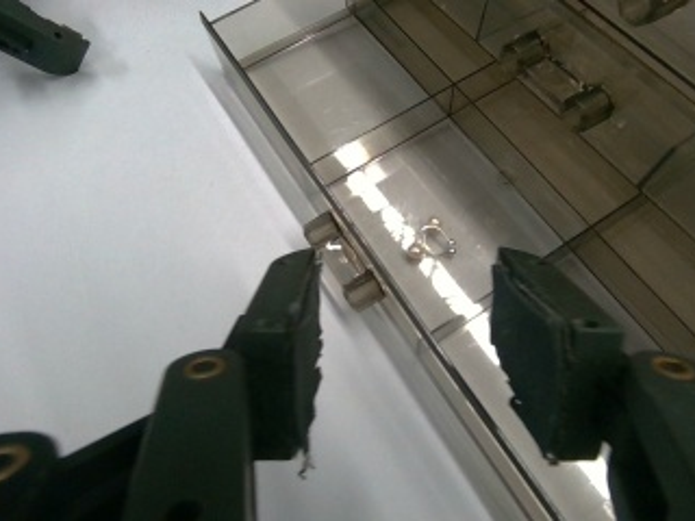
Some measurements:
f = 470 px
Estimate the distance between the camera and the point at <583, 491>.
135 mm
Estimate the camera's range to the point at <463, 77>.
197 mm
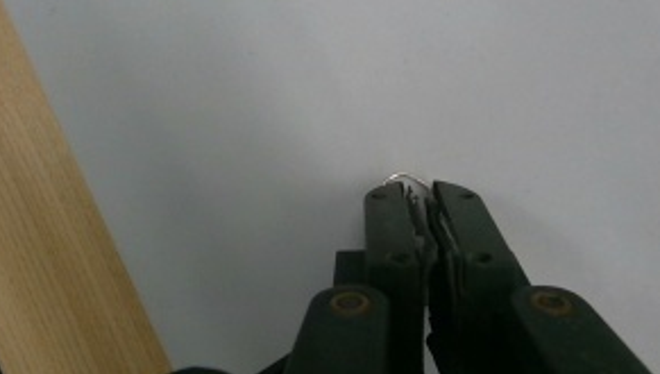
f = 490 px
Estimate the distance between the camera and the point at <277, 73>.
119 mm
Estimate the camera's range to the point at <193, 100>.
121 mm
